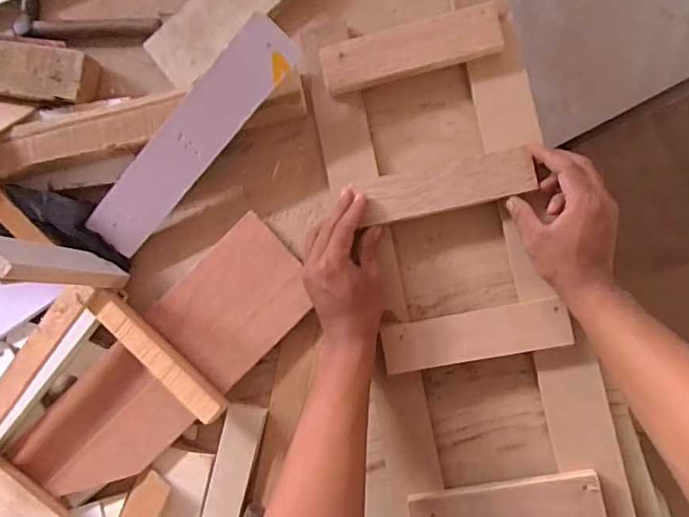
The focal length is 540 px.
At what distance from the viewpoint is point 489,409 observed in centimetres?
57.3

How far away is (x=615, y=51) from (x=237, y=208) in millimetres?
881

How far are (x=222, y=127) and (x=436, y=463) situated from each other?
42.3 centimetres

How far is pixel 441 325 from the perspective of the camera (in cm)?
55.0

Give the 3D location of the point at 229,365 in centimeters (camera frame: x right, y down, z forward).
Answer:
(-12.9, 12.0, 60.2)

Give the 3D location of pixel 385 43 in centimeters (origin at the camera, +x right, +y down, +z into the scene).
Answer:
(4.3, -22.9, 58.0)

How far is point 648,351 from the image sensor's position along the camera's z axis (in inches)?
16.98

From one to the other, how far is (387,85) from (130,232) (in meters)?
0.336

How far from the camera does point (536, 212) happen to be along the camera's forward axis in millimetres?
548

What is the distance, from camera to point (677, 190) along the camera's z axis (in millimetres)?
1023

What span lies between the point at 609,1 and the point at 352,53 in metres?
0.763

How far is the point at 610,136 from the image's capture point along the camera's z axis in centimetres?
108.5

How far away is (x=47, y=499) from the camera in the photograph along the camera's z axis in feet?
1.953

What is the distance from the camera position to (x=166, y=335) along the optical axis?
0.614 m

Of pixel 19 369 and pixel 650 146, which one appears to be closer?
pixel 19 369

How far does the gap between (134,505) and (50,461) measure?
113 millimetres

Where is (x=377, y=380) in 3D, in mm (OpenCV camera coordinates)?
(36, 131, 574)

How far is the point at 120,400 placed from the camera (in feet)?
2.021

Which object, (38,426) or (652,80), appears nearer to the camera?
(38,426)

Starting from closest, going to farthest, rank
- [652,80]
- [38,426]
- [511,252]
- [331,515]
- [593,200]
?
[331,515], [593,200], [511,252], [38,426], [652,80]

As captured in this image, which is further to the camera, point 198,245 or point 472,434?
point 198,245

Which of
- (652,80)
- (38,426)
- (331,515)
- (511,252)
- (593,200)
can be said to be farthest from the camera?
(652,80)

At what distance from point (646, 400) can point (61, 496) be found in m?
0.618
